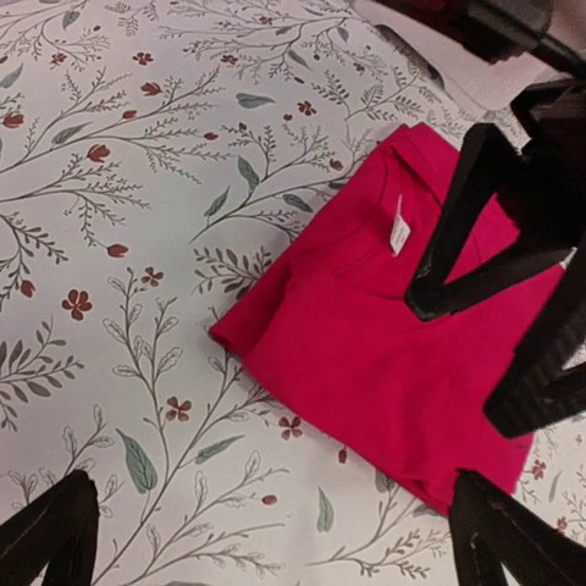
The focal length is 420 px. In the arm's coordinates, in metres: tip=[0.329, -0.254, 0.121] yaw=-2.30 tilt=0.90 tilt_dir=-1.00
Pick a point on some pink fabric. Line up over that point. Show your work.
Pink fabric: pixel (326, 332)
Going straight down, the gripper lands at: (200, 475)
Gap right in the image ≈ 0.063 m
Gap up in the image ≈ 0.078 m
Image right, in the arm's axes = (cos(yaw), sin(yaw)) = (cos(-2.30), sin(-2.30)) = (-0.666, -0.746)
Image up, in the arm's axes = (-sin(yaw), cos(yaw)) = (0.746, -0.666)
Move = gap right × image right + gap up × image up = 0.063 × (-0.666, -0.746) + 0.078 × (0.746, -0.666) = (0.016, -0.099) m
New position = tip + move = (0.329, -0.254) + (0.016, -0.099) = (0.345, -0.353) m
Length of the move = √(0.016² + (-0.099)²) = 0.100 m
Lined up to begin with (within 0.02 m)? 0.100 ≥ 0.02, so no
